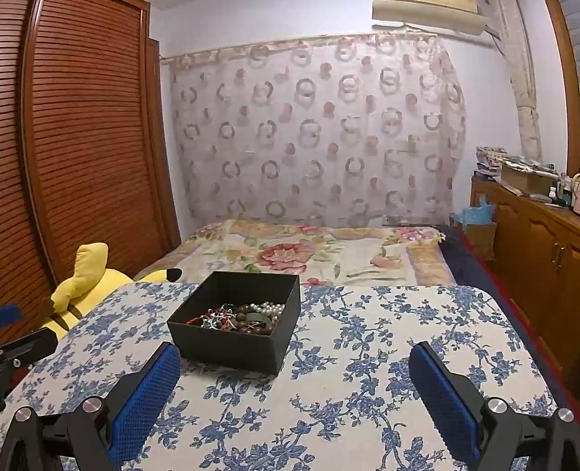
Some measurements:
**Say the depth of the spot at pixel <488, 277>.
A: 35.0 inches
B: 17.6 inches**
A

**What's the extra depth of the spot at pixel <301, 130> beyond the spot at pixel <526, 349>?
A: 41.0 inches
B: 70.8 inches**
B

**In terms of distance from the camera, does the spot at pixel <304, 255> exceed the spot at pixel <408, 64>?
A: Yes
B: No**
B

**Under 7 inches from the camera, the spot at pixel <320, 306>?
A: No
B: Yes**
A

**For the log: distance between the spot at pixel <304, 255> and the spot at pixel <320, 306>?
A: 69.7 inches
B: 23.4 inches
C: 33.6 inches
D: 48.4 inches**
C

**is the spot at pixel <439, 268> closer than 30 inches to the camera
A: No
B: Yes**
A

